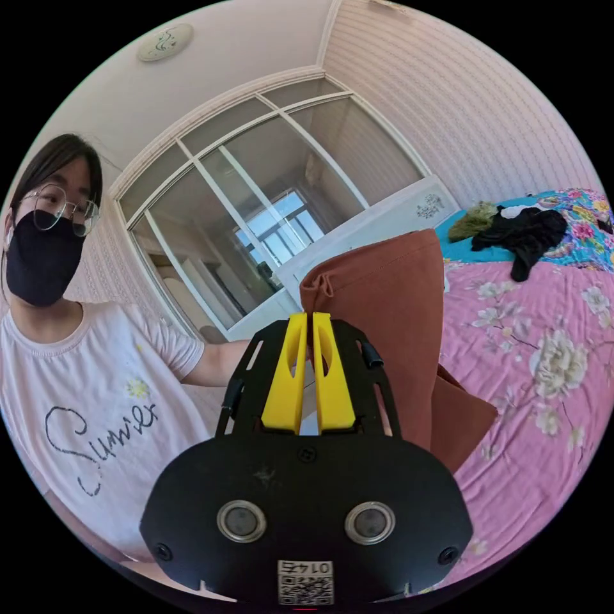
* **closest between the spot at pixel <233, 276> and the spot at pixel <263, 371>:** the spot at pixel <263, 371>
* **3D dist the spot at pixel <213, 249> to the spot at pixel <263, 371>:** 1.7m
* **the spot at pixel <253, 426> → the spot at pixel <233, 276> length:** 1.6m
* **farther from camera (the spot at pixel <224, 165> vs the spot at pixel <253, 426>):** the spot at pixel <224, 165>
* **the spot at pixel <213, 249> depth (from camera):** 1.4m
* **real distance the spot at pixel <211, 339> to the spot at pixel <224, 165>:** 1.6m
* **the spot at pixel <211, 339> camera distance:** 1.6m
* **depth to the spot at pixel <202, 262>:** 1.4m
